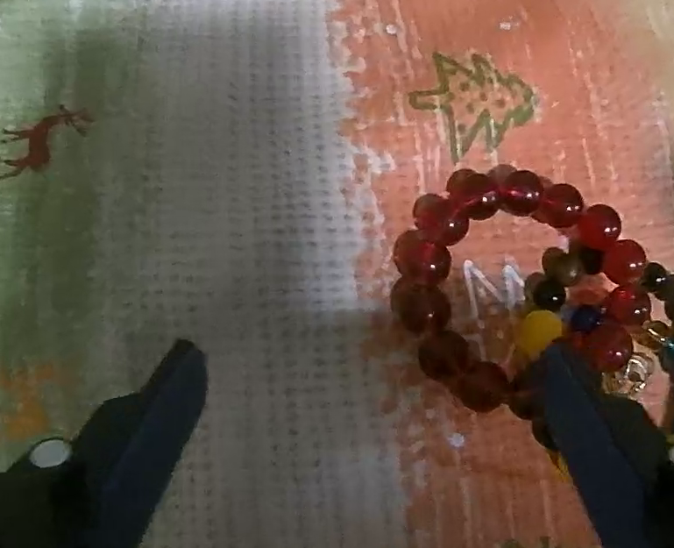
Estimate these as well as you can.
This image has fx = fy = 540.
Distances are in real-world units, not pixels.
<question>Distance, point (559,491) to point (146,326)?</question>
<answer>Roughly 125 millimeters.</answer>
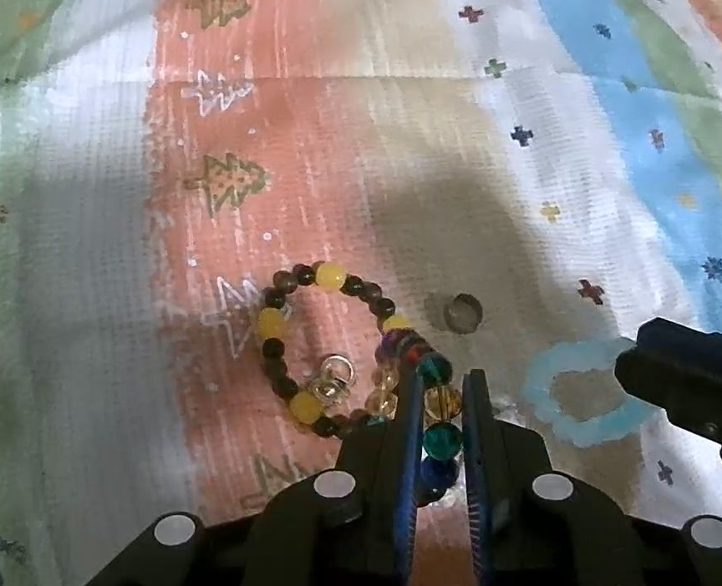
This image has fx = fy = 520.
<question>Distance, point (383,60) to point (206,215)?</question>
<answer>Roughly 159 millimeters.</answer>
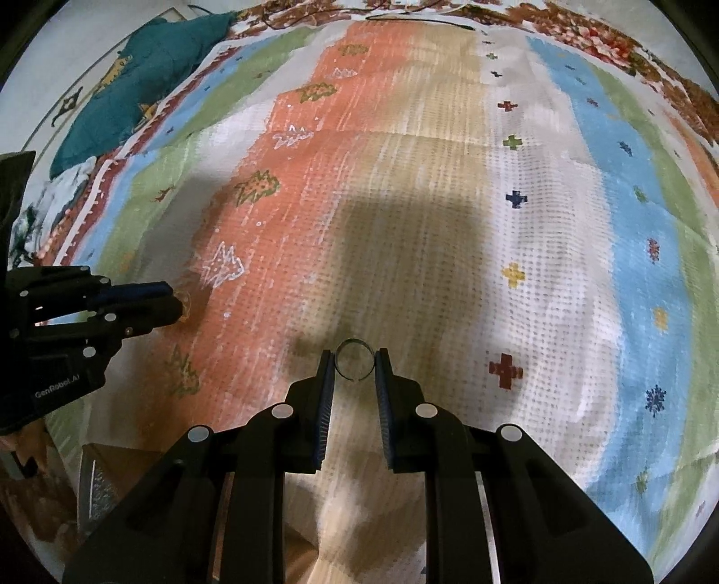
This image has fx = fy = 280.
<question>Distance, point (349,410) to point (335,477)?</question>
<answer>Roughly 39 millimeters.</answer>
